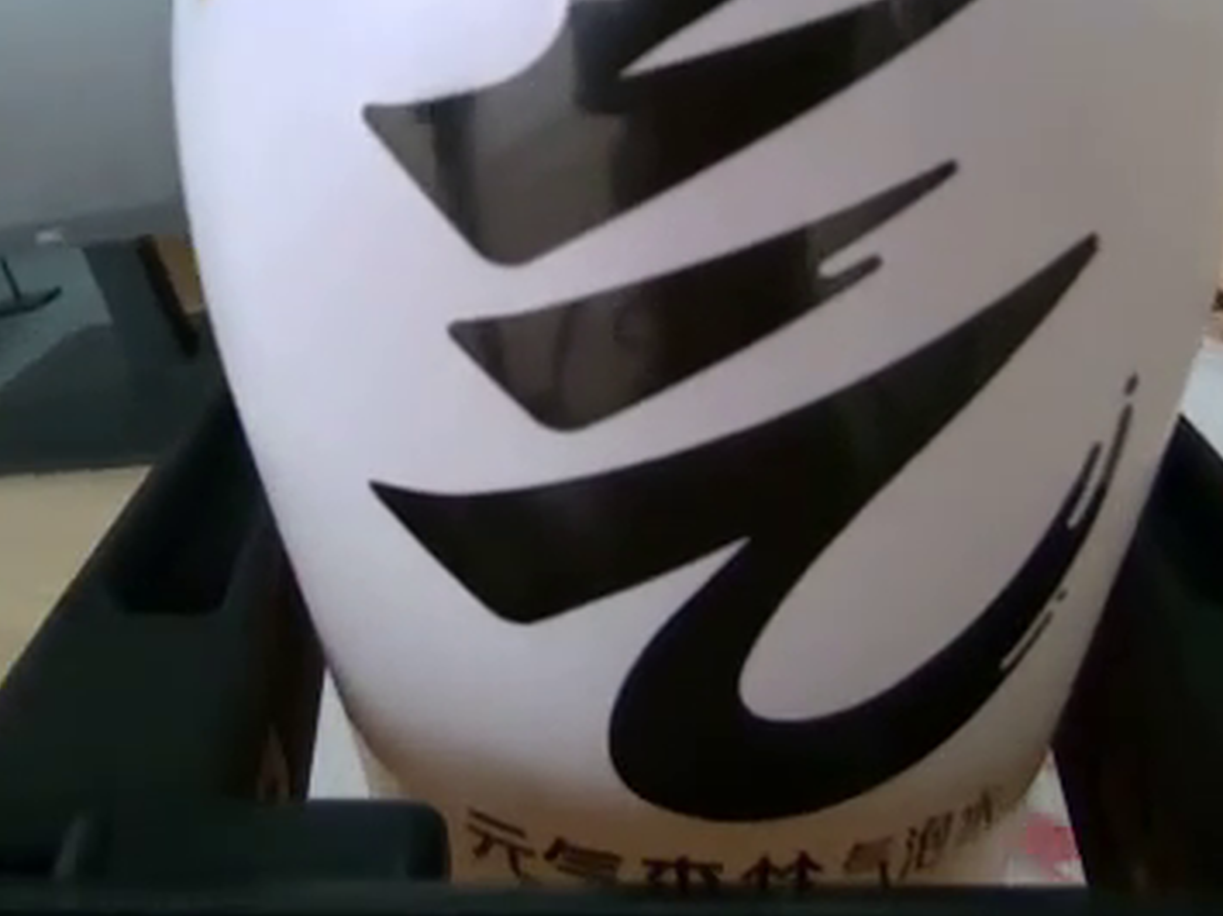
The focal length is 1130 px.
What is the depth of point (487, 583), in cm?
7.0
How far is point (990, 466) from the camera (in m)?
0.066
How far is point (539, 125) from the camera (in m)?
0.057
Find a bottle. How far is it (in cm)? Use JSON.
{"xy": [711, 122], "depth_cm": 5.6}
